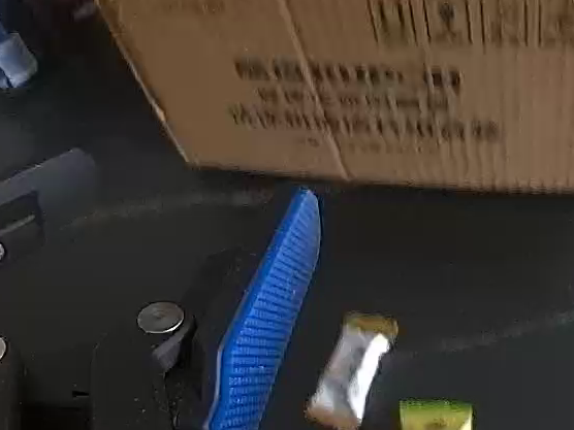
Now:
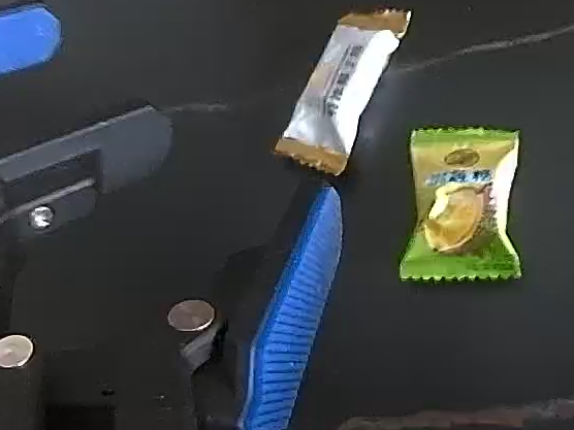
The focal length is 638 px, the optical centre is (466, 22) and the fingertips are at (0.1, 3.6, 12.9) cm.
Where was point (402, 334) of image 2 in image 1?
out of view
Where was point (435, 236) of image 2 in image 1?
out of view
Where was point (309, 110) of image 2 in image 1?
[329, 388]
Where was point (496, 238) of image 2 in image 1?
out of view
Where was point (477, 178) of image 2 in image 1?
out of view
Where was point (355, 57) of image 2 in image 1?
[360, 355]
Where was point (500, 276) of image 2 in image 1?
out of view
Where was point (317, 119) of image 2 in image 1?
[335, 395]
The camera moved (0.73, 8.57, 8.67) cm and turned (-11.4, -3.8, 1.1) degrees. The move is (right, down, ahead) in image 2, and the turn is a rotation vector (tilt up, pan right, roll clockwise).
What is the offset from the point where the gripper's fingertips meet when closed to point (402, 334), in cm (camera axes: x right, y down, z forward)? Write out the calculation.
In image 1: out of view, so can't triangulate
Depth by eye ≈ 15.4 cm
Right of the camera ≈ -1.7 cm
Down from the camera ≈ 8.3 cm
Offset = (right, down, depth) − fingertips = (-1.7, 8.3, 15.4) − (0.1, 3.6, 12.9) = (-1.8, 4.7, 2.5) cm
Between the fingers? no
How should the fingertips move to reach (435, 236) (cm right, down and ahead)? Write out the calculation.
In image 1: out of view, so can't triangulate
Depth by eye ≈ 15.9 cm
Right of the camera ≈ -0.8 cm
Down from the camera ≈ 5.6 cm
Offset = (right, down, depth) − fingertips = (-0.8, 5.6, 15.9) − (0.1, 3.6, 12.9) = (-0.9, 2.0, 3.0) cm
Between the fingers? no
